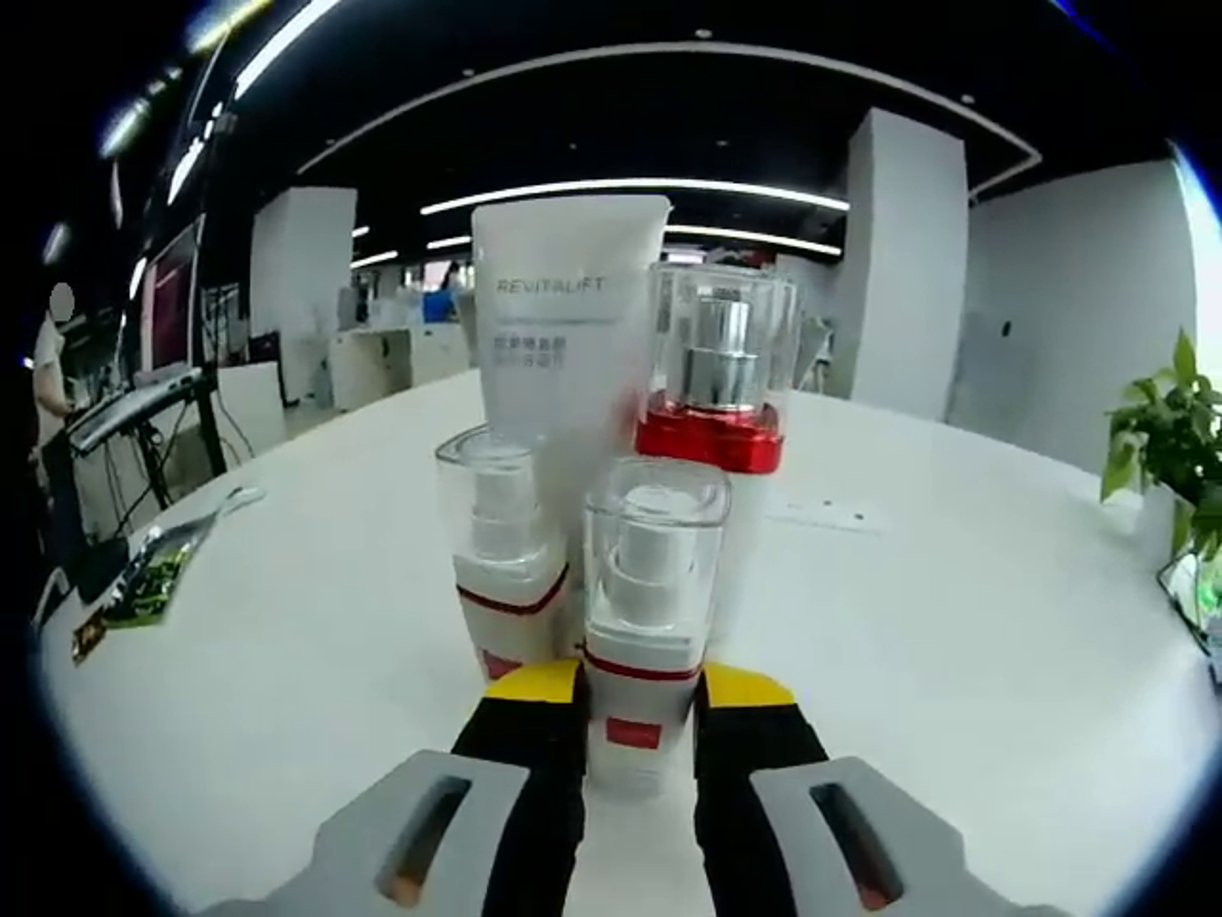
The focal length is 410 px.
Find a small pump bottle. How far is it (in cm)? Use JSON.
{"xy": [650, 623], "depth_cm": 8.3}
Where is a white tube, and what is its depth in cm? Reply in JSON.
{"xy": [566, 363], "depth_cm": 10.5}
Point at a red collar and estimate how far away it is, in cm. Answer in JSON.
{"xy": [716, 411], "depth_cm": 9.9}
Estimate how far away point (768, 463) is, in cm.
9.6
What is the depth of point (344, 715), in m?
0.12
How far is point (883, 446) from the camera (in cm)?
53.6
